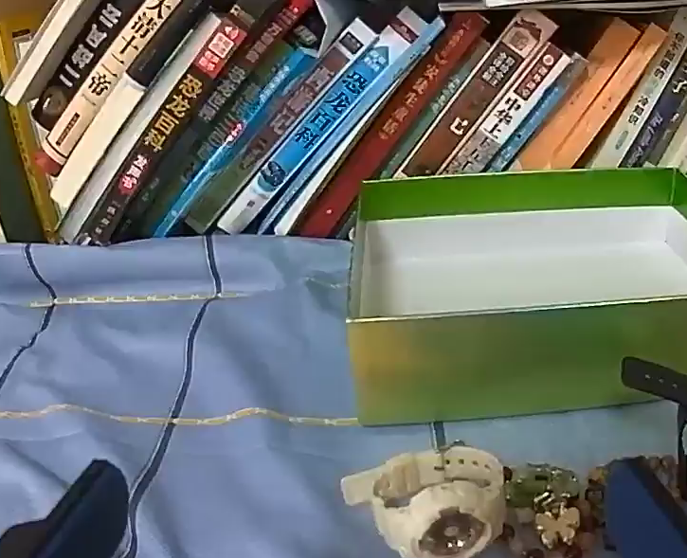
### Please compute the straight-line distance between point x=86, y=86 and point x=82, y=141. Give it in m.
0.049m

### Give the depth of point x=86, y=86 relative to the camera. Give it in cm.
45.1cm

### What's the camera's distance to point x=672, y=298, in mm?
272mm

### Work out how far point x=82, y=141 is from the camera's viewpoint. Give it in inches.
18.4in

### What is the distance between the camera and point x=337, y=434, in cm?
32.5cm

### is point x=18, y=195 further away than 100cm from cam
No

